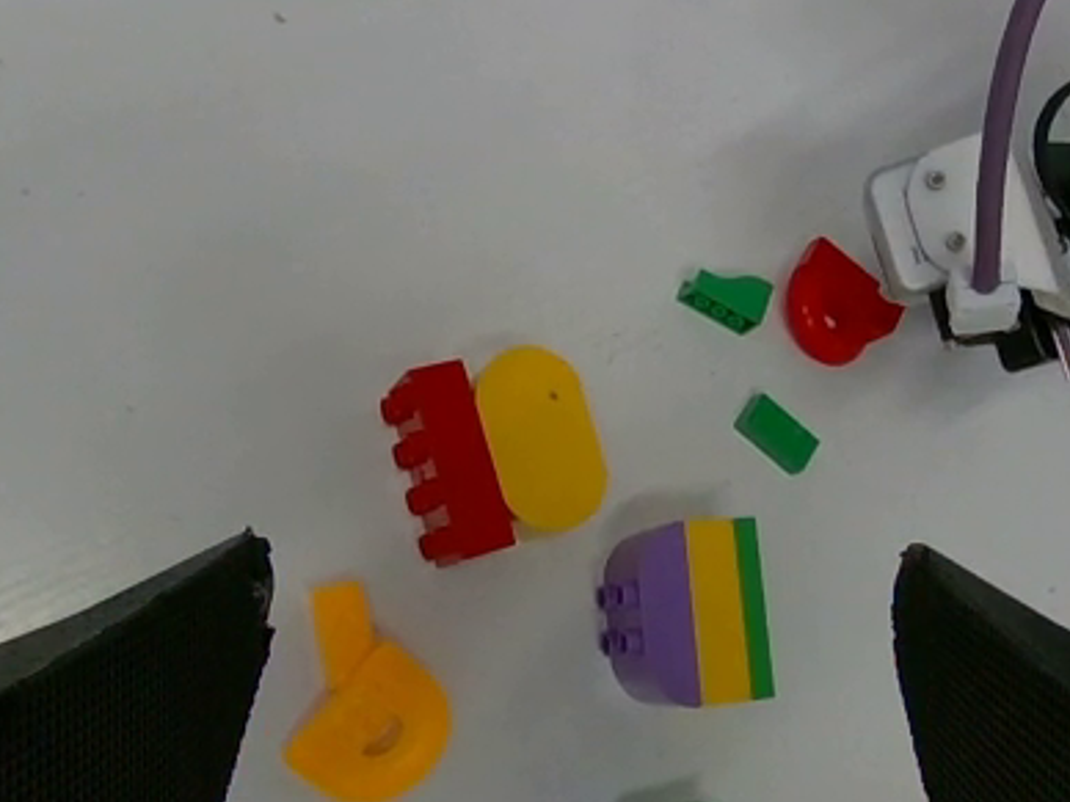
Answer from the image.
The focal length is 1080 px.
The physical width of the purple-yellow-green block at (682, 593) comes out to 6 cm.
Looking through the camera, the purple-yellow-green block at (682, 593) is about 37 cm away.
